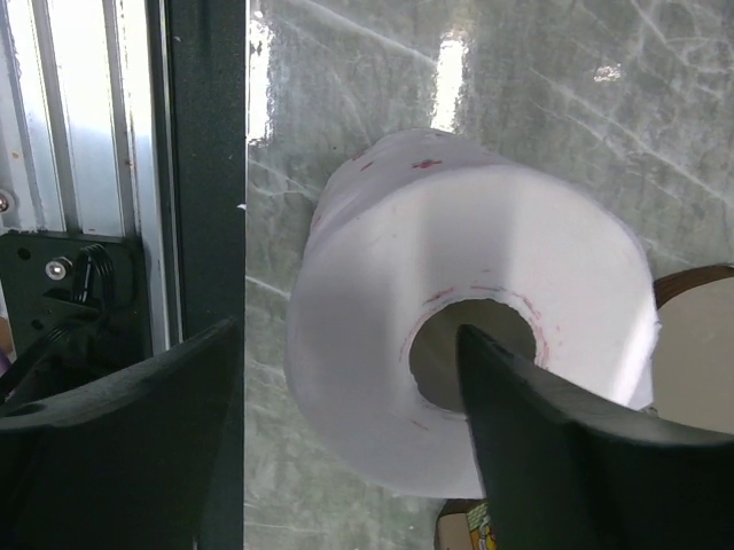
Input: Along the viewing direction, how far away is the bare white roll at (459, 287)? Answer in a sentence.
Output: The picture puts the bare white roll at (459, 287) at a depth of 0.115 meters.
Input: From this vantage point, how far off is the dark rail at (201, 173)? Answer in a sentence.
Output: The dark rail at (201, 173) sits 0.226 meters from the camera.
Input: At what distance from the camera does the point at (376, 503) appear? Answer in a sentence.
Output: The z-distance from the camera to the point at (376, 503) is 0.307 meters.
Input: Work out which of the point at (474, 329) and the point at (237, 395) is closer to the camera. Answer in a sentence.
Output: Checking the point at (474, 329) against the point at (237, 395), the one with less depth is the point at (474, 329).
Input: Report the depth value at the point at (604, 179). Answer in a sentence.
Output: The scene depth at the point at (604, 179) is 0.228 meters.
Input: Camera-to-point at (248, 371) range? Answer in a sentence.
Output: Relative to the camera, the point at (248, 371) sits at a depth of 0.266 meters.
